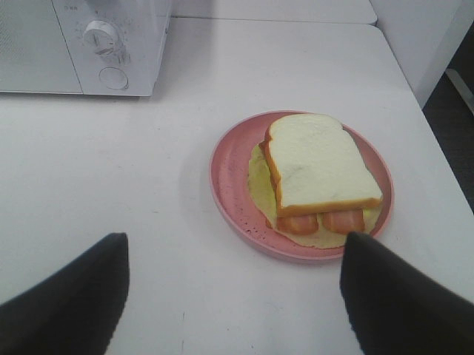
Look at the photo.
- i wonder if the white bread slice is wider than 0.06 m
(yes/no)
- yes
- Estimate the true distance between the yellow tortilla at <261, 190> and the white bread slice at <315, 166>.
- A string stretched from the yellow tortilla at <261, 190> to the white bread slice at <315, 166> would measure 0.065 m.
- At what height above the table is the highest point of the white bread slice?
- Measured up from the table, the highest point of the white bread slice is at 0.055 m.
